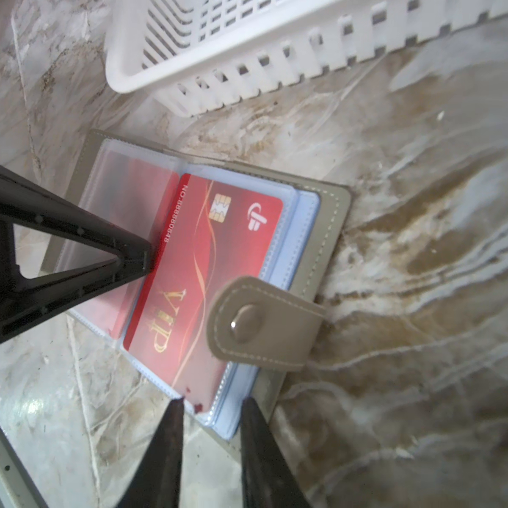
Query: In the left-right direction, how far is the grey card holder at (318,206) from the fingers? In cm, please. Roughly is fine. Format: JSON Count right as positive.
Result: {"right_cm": 4}
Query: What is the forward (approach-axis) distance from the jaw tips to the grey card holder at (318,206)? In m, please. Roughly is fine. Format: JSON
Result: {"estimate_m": 0.04}
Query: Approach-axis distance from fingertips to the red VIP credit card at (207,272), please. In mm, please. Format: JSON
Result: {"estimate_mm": 44}
